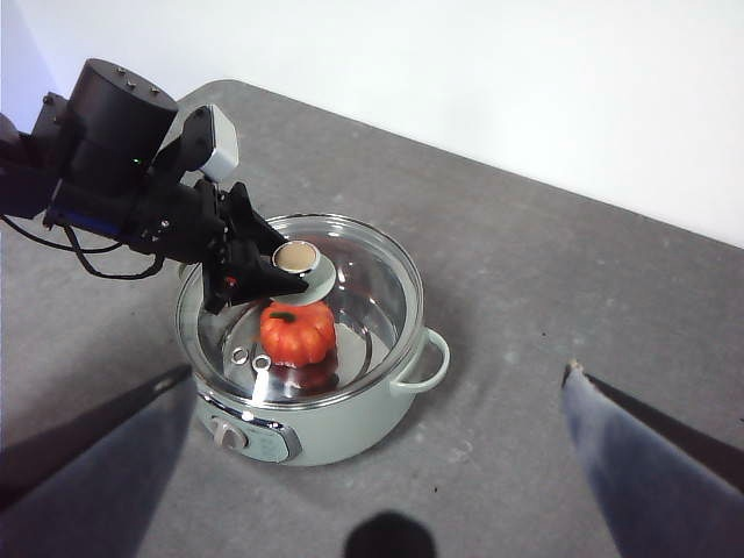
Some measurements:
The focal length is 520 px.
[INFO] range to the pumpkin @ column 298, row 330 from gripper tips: 404 mm
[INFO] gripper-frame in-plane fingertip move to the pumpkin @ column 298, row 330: 83 mm left, then 169 mm down
